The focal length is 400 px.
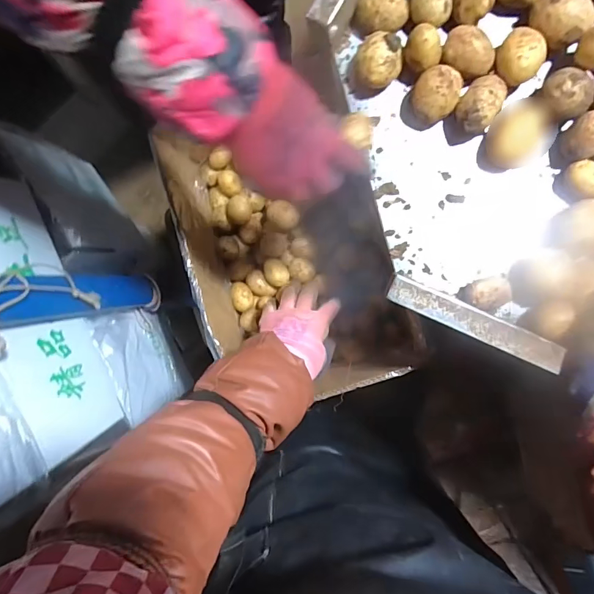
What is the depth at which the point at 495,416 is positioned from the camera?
1.176m

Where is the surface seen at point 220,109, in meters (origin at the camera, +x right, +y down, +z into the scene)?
(-0.055, -0.135, 0.290)

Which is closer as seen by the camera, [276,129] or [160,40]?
[160,40]

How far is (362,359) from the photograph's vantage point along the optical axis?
645mm

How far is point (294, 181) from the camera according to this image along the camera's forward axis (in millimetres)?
338

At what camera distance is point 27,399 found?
482 millimetres

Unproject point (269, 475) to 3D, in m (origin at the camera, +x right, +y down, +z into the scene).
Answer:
(-0.036, 0.233, 0.528)

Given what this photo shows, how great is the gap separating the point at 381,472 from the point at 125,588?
481 mm

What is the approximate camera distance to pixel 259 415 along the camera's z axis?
39.5 cm

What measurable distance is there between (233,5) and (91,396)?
1.724 feet

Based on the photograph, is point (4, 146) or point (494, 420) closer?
point (4, 146)

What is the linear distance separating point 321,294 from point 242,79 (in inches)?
15.47

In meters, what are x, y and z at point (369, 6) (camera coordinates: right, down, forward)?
(0.072, -0.288, 0.400)

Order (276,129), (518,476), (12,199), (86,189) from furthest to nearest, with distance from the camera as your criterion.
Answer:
(518,476) > (86,189) > (12,199) > (276,129)

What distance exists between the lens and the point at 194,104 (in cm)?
28.2

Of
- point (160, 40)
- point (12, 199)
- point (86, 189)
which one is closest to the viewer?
point (160, 40)

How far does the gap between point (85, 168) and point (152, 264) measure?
0.240 metres

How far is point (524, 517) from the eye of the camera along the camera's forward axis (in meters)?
1.089

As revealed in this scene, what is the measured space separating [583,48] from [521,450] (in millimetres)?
1054

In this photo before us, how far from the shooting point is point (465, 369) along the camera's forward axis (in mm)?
1230

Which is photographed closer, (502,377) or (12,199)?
(12,199)

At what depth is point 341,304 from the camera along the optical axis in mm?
644

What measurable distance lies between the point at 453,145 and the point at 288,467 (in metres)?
0.449
